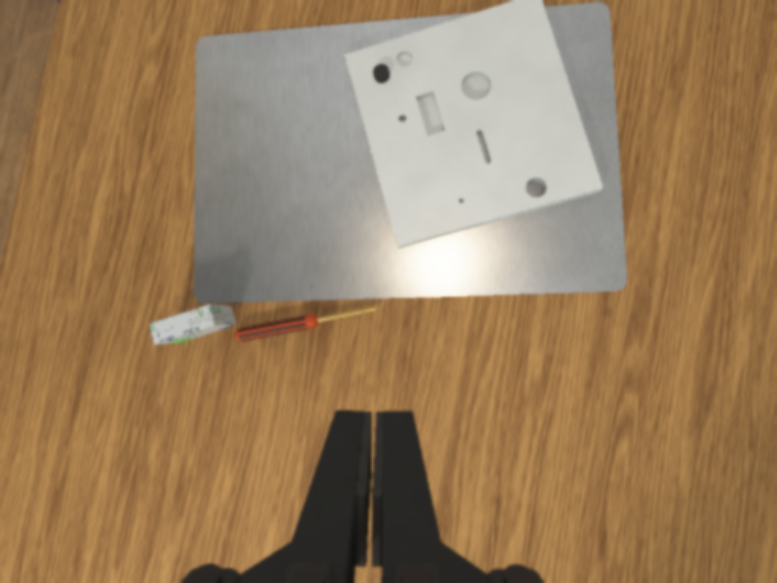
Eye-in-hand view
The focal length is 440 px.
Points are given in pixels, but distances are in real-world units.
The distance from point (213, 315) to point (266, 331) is 4.6 centimetres.
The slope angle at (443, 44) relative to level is 0°.
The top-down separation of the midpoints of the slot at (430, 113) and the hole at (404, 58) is 5.5 centimetres.
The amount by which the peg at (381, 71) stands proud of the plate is 0.6 centimetres.
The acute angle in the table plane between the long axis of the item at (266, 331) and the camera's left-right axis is 10°.
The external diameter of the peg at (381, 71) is 1.5 centimetres.
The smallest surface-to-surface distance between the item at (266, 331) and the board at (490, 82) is 5.4 centimetres.
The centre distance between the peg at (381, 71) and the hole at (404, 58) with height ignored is 2.4 centimetres.
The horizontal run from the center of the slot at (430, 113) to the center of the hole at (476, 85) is 4.6 centimetres.
